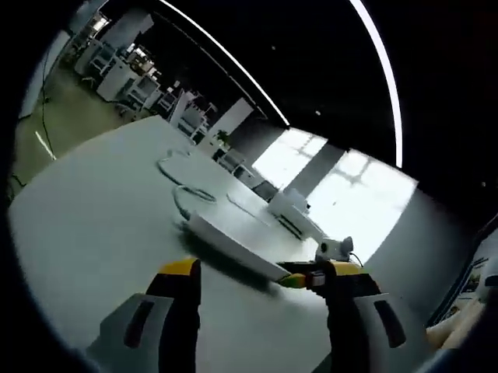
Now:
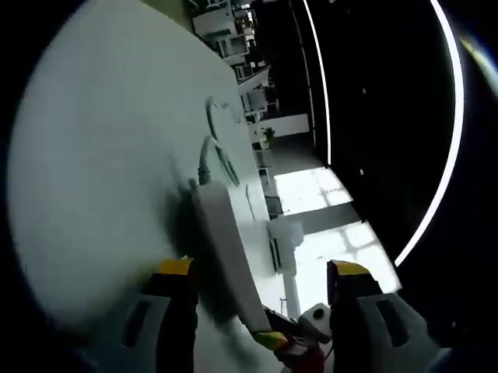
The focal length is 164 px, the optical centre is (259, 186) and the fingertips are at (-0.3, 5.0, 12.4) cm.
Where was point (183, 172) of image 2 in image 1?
[173, 216]
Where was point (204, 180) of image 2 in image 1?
[188, 217]
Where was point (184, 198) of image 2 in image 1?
[185, 231]
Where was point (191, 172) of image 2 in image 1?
[179, 216]
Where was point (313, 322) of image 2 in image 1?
[323, 255]
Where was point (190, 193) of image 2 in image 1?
[188, 228]
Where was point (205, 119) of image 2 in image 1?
[162, 176]
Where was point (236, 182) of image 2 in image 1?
[214, 200]
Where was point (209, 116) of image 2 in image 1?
[164, 171]
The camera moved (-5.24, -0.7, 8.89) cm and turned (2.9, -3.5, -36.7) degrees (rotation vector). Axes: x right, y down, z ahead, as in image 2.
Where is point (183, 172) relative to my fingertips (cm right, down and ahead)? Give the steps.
Match in image 1: (173, 216)
Lens distortion: too large to triangulate
Estimated depth ~ 15.6 cm
Right of the camera ~ -7.9 cm
Down from the camera ~ -1.5 cm
Offset = (right, down, depth) - fingertips = (-7.9, -1.5, 15.6) - (-0.3, 5.0, 12.4) = (-7.6, -6.5, 3.2) cm
Between the fingers? no
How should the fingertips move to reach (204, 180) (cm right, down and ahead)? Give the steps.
Match in image 1: (188, 217)
Lens distortion: too large to triangulate
Estimated depth ~ 15.2 cm
Right of the camera ~ -5.4 cm
Down from the camera ~ -0.6 cm
Offset = (right, down, depth) - fingertips = (-5.4, -0.6, 15.2) - (-0.3, 5.0, 12.4) = (-5.1, -5.6, 2.8) cm
Between the fingers? no
